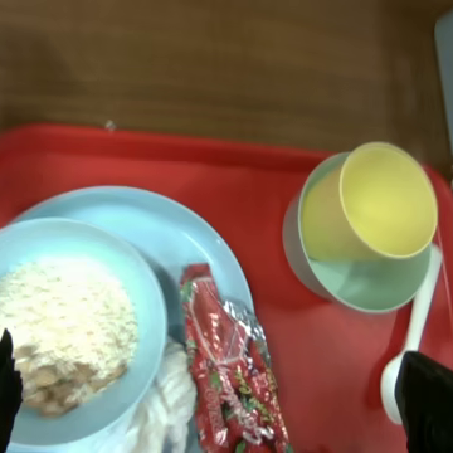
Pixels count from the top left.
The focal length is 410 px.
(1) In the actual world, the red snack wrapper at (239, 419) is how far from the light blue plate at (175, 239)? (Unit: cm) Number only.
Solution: 12.6
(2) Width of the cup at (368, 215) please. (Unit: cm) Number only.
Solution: 8.6
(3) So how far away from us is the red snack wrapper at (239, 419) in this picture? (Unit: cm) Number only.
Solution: 25.8
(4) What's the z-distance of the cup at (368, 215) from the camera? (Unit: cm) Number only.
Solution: 26.6
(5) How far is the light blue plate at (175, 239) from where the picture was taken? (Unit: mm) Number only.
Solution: 294
